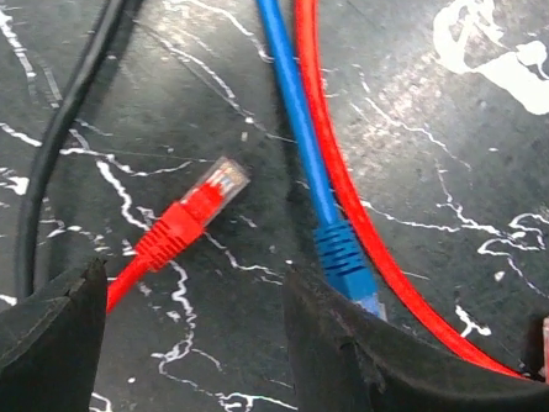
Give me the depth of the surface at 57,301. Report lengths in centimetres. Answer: 10.3 cm
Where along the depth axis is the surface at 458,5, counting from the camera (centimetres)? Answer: 16.9 cm
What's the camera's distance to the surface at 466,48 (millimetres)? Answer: 173 mm
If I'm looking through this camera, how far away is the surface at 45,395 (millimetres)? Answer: 87 mm
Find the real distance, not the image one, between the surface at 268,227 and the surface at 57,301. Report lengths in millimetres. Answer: 91 mm
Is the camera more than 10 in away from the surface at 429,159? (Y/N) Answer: N
